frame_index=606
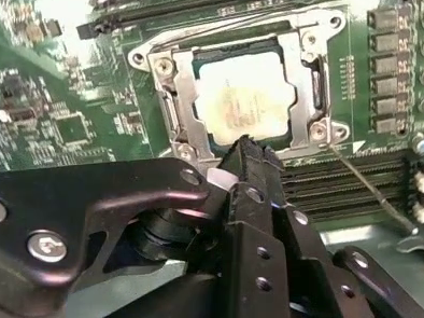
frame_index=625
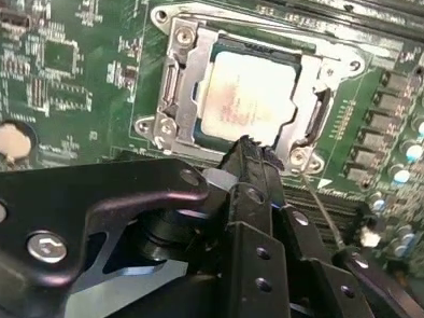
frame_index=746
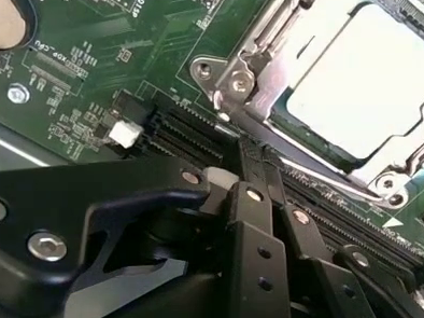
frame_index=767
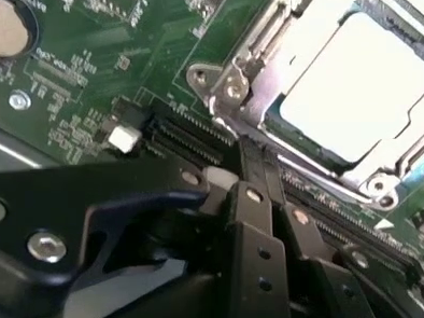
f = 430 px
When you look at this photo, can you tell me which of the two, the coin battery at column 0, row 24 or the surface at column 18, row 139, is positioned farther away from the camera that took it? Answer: The surface at column 18, row 139.
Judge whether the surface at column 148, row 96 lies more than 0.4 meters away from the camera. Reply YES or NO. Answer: NO.
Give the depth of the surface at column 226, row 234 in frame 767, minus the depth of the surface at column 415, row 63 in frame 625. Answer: -0.106 meters.
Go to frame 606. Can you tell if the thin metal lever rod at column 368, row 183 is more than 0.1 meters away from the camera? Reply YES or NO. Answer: YES.
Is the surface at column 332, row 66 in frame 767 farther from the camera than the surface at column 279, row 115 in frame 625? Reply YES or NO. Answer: NO.
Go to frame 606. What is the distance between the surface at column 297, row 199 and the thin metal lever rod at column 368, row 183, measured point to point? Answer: Around 0.040 meters.
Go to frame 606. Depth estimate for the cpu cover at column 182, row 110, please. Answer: Around 0.214 meters.
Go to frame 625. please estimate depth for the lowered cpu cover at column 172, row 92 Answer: Around 0.209 meters.
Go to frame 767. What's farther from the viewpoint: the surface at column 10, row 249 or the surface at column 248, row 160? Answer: The surface at column 248, row 160.
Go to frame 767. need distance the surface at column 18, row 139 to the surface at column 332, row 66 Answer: Around 0.124 meters.
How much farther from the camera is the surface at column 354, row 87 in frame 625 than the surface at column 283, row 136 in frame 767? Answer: 0.047 meters.
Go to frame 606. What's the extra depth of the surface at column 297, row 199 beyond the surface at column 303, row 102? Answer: Around 0.032 meters.
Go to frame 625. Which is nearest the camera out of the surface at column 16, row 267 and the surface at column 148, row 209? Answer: The surface at column 16, row 267.
